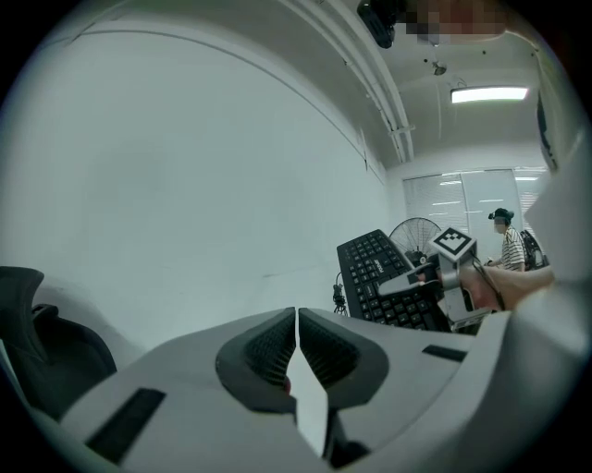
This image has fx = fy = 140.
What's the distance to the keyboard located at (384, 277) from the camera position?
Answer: 25.4 cm
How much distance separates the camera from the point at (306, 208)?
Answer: 65.8 cm
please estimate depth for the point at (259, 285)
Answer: 48.0 cm
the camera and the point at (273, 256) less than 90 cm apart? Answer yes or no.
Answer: Yes
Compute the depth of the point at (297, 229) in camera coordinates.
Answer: 61.3 cm
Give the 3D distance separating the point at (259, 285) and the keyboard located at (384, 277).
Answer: 39.8 cm
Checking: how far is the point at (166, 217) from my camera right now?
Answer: 29.0 cm
